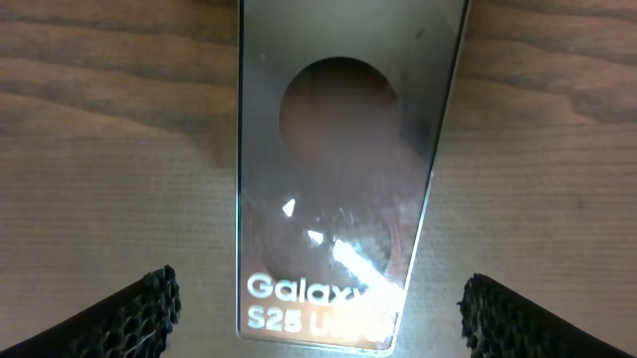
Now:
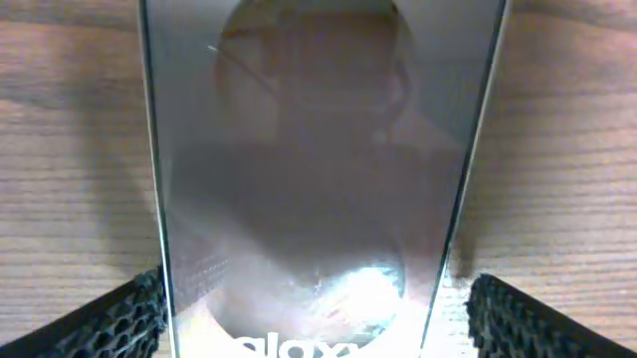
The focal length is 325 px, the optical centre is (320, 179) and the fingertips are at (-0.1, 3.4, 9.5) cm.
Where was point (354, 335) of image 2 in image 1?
[359, 287]
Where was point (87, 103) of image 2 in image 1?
[197, 129]
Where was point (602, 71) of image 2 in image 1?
[524, 115]
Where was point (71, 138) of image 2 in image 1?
[184, 150]
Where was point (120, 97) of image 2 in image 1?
[218, 125]
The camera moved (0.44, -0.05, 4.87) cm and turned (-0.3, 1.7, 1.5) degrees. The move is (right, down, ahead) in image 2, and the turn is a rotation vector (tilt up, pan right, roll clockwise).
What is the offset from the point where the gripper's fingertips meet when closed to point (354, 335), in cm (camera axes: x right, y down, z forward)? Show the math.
Same point in image 1: (359, 287)
Lens distortion: small
Corrected for the turn = (359, 287) rotated by (0.3, -1.7, -1.5) degrees = (352, 284)
Disparity in y = 284 - 335 = -51 px
Pixels from centre = 284 - 179 = 105 px
Depth = (focal length × move down - pixels from centre × move ahead) / disparity = (325 × (-0.05) - 105 × 4.87) / (-51) = (-16.25 - 511.35) / (-51) = -527.6 / (-51) = 10.3 cm
Right of the camera = (x - centre x) × depth / focal length = (354 - 320) × 10.3 / 325 = 1.1 cm
Down from the camera = (y - centre y) × depth / focal length = (335 - 179) × 10.3 / 325 = 4.9 cm
Offset = (right, down, depth) - fingertips = (1.1, 4.9, 10.3) - (-0.1, 3.4, 9.5) = (1.2, 1.5, 0.8) cm
Between the fingers? maybe
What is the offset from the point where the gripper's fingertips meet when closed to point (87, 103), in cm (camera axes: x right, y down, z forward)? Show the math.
Same point in image 1: (197, 129)
Lens distortion: small
Corrected for the turn = (197, 129) rotated by (0.3, -1.7, -1.5) degrees = (184, 130)
Disparity in x = 184 - 87 = 97 px
Pixels from centre = 184 - 320 = -136 px
Depth = (focal length × move right - pixels from centre × move ahead) / disparity = (325 × 0.44 - (-136) × 4.87) / 97 = (143 - (-662.32)) / 97 = 805.32 / 97 = 8.3 cm
Right of the camera ≈ -6.1 cm
Down from the camera ≈ -2.0 cm
Offset = (right, down, depth) - fingertips = (-6.1, -2.0, 8.3) - (-0.1, 3.4, 9.5) = (-6.0, -5.4, -1.2) cm
Between the fingers? no
